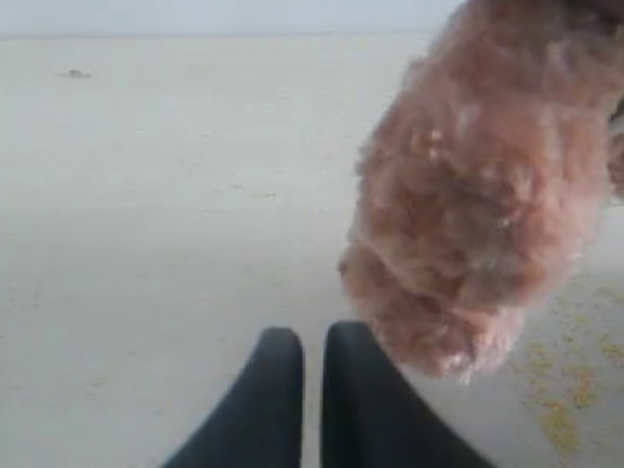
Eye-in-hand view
Question: Depth of the spot at <148, 16> minus depth of the spot at <316, 140>?
Answer: ~5.3 in

